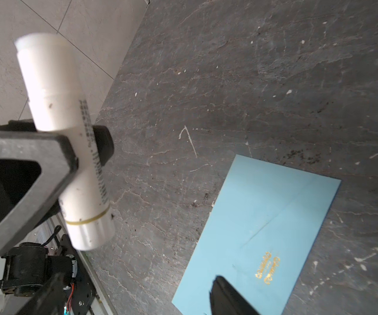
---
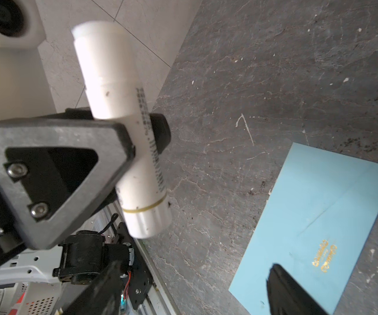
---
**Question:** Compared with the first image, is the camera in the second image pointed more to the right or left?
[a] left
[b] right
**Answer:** [a]

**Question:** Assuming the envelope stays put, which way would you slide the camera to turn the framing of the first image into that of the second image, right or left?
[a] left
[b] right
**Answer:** [a]

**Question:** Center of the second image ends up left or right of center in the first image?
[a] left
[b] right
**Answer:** [a]

